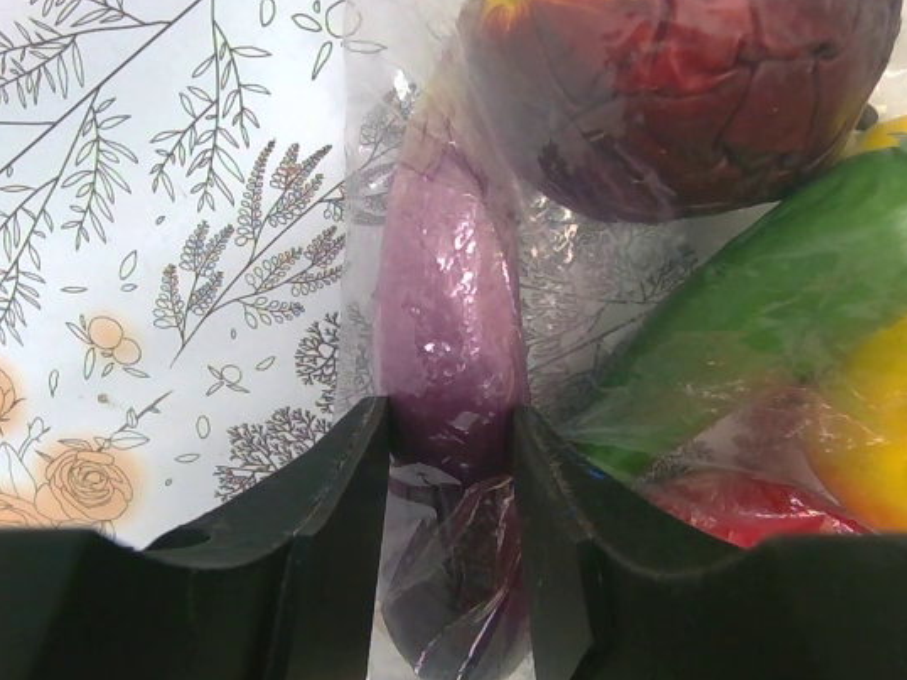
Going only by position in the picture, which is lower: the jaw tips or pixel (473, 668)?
Pixel (473, 668)
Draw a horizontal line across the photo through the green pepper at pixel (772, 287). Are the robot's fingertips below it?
Yes
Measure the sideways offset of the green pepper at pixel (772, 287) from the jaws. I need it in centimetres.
Right by 5.6 centimetres
